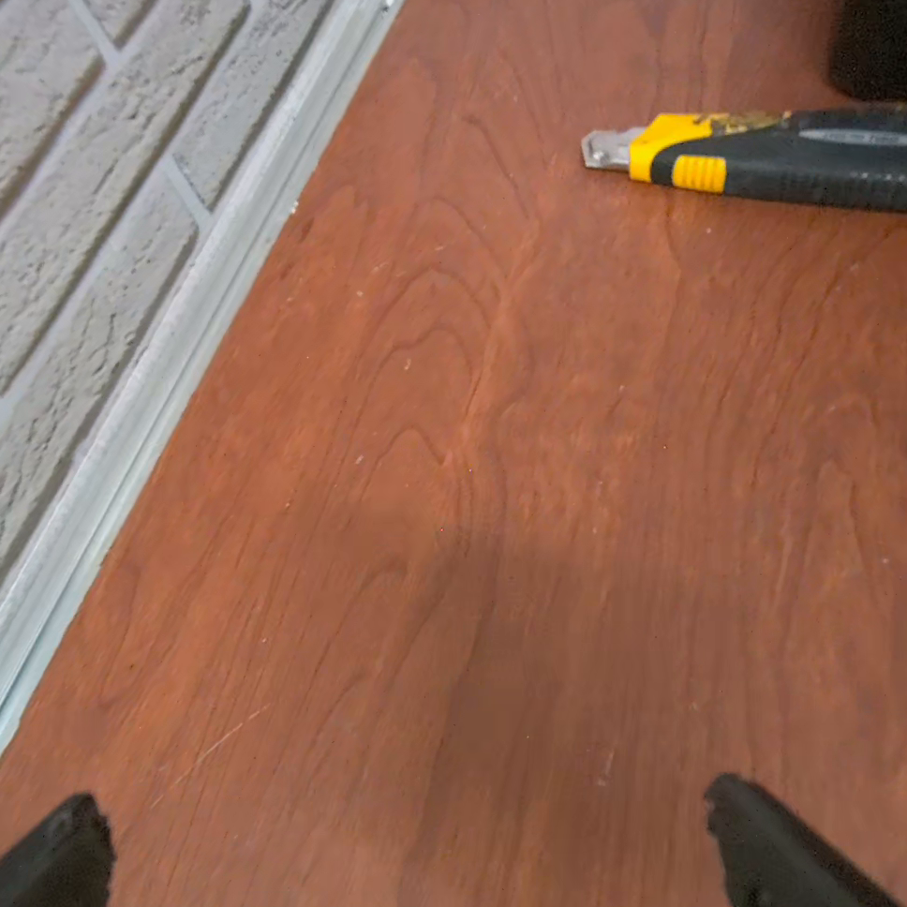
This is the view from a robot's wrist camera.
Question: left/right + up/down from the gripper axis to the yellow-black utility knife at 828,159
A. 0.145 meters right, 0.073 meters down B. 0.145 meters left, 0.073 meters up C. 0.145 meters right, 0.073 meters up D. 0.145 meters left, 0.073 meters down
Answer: C.

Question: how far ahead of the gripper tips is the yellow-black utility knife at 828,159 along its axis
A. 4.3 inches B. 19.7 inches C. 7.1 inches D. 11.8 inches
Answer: C.

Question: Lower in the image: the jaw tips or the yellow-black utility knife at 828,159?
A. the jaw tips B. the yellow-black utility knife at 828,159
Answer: A.

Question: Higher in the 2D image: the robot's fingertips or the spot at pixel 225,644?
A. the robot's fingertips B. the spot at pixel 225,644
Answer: B.

